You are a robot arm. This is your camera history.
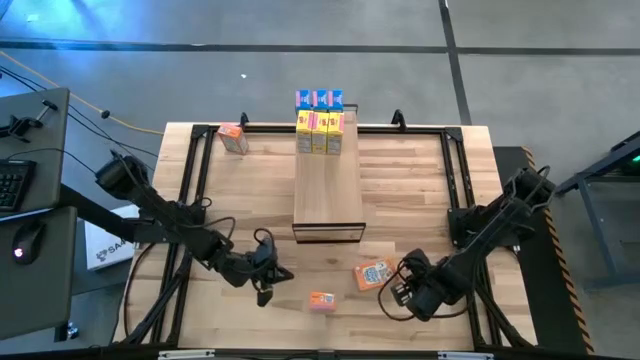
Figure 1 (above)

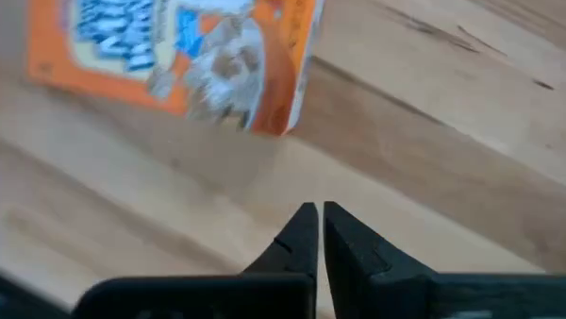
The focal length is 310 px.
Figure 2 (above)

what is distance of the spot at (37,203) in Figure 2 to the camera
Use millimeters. 204mm.
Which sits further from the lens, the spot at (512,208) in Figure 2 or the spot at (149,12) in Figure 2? The spot at (512,208) in Figure 2.
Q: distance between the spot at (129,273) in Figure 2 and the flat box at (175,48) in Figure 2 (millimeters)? 156mm.
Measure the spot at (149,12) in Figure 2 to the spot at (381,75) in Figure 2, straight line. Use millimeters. 109mm.
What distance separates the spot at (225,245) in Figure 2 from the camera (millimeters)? 188mm.
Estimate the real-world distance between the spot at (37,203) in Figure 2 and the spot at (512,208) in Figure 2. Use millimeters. 288mm.
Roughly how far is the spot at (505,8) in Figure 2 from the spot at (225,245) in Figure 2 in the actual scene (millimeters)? 194mm.
